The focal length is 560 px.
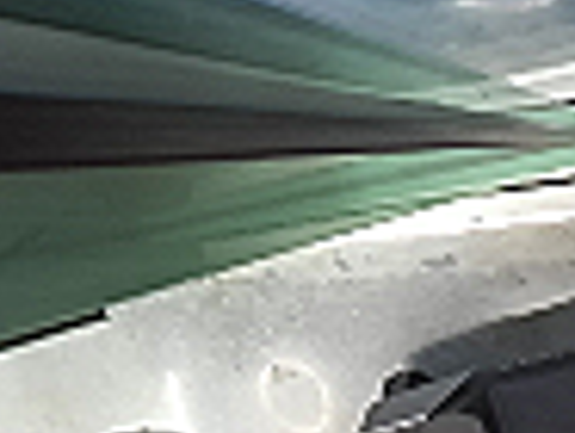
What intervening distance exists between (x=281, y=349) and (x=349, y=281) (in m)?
0.24

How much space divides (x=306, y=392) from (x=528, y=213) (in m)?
0.59

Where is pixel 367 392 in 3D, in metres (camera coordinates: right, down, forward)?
(0.157, 0.348, 1.132)

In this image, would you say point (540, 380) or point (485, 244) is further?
point (485, 244)

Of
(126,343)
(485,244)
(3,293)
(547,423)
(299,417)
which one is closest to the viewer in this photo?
(3,293)

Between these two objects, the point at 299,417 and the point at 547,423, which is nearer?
the point at 547,423

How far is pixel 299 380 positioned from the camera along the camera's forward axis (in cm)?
122.1

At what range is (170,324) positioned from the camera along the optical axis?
1410 mm

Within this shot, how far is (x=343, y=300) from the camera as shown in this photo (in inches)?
44.56

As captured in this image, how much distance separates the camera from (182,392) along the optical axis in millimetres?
1422

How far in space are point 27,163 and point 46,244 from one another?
1.49 inches

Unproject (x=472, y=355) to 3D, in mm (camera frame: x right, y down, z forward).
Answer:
(322, 242, 1007)

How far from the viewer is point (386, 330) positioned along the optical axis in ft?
3.58

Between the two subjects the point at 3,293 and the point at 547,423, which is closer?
the point at 3,293

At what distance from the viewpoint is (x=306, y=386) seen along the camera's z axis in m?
1.21

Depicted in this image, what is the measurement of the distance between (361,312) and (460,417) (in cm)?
41.8

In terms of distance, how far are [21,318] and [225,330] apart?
118.0 cm

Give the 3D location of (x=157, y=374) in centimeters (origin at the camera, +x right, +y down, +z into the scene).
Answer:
(-34.0, 41.1, 146.0)

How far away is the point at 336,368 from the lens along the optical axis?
116.6cm

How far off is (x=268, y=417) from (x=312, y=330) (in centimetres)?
25.4

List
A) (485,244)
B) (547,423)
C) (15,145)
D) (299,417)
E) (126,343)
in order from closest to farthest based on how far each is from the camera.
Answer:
1. (15,145)
2. (547,423)
3. (485,244)
4. (299,417)
5. (126,343)

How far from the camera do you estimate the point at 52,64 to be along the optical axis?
0.14 metres

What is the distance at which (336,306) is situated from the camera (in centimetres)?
114.3
